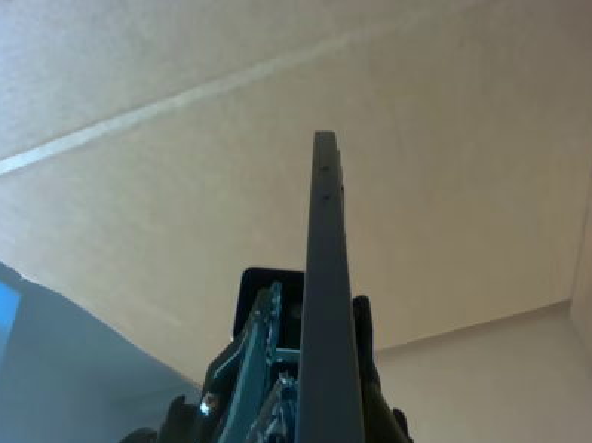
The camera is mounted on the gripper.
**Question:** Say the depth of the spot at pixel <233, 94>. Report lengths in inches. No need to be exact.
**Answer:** 19

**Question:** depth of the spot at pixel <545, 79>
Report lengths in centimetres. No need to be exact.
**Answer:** 49

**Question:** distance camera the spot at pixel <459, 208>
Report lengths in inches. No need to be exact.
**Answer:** 25

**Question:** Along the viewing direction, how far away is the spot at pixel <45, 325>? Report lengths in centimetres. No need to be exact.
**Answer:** 247

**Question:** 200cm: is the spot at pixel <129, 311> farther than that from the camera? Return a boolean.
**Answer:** false

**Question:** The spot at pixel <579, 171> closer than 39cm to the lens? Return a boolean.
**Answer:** false

